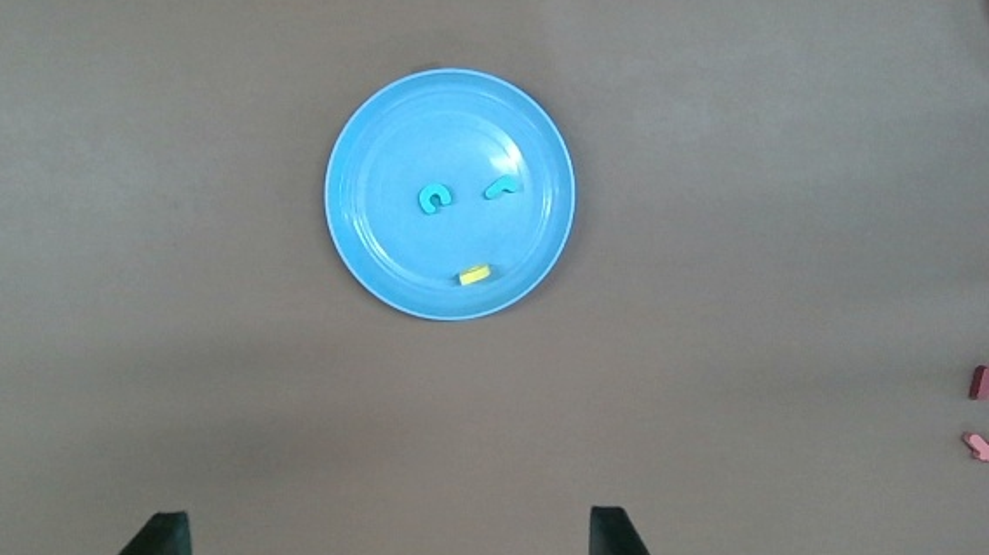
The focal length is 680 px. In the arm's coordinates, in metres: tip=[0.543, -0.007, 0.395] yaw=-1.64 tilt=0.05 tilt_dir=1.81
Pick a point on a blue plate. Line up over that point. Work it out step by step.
Blue plate: pixel (450, 188)
Where the gripper would land: (448, 296)
Error right in the picture ≈ 0.003 m
Error up in the picture ≈ 0.088 m
Picture right, in the arm's axes = (cos(yaw), sin(yaw)) = (cos(-1.64), sin(-1.64)) = (-0.069, -0.998)
Picture up, in the arm's axes = (-sin(yaw), cos(yaw)) = (0.998, -0.069)
Move = error right · picture right + error up · picture up = 0.003 · (-0.069, -0.998) + 0.088 · (0.998, -0.069) = (0.088, -0.009) m
New position = tip + move = (0.543, -0.007) + (0.088, -0.009) = (0.631, -0.016) m
Length of the move = √(0.088² + (-0.009)²) = 0.088 m
Already lined up (within 0.02 m)? 0.088 ≥ 0.02, so no
